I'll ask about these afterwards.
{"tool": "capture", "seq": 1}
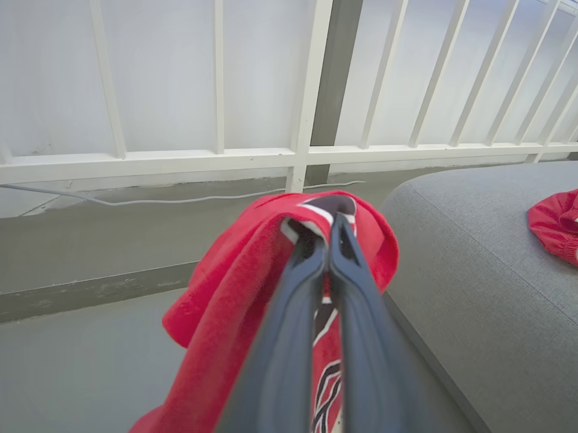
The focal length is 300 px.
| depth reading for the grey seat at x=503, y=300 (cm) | 37.0 |
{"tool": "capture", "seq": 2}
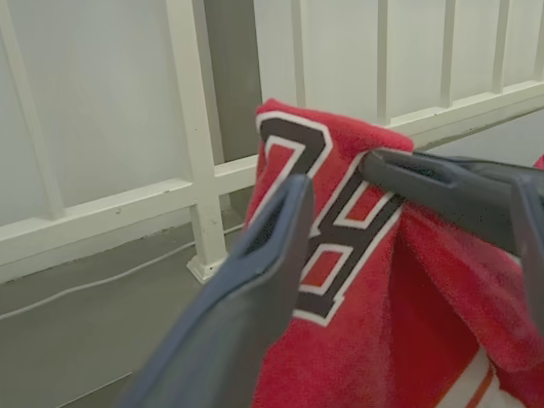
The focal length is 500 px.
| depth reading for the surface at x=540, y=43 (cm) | 125.9 |
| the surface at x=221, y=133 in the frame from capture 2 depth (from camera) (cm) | 106.4 |
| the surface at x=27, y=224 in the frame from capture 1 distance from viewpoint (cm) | 68.6 |
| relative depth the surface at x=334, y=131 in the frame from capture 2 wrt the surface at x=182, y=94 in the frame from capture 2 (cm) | -62.0 |
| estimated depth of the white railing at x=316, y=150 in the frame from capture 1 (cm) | 76.2 |
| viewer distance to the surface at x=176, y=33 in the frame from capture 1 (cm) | 70.4 |
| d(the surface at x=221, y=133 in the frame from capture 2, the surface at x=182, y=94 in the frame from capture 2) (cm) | 30.3 |
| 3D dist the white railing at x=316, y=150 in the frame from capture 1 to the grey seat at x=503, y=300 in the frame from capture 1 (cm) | 53.1 |
